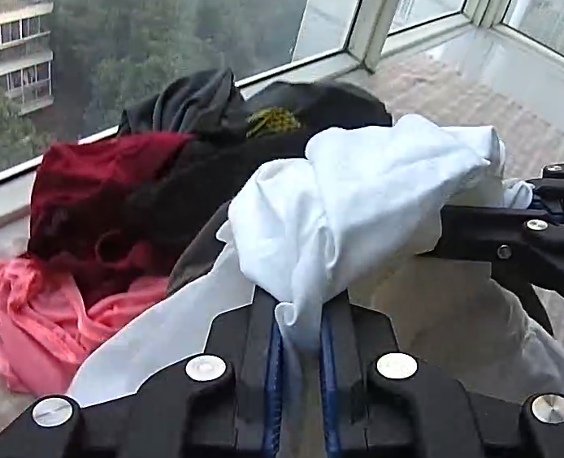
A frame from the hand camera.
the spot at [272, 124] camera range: 0.548 m
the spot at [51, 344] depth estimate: 0.379 m
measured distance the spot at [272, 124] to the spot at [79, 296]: 0.280 m
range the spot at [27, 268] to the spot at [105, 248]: 0.080 m
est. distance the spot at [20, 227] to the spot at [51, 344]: 0.160 m
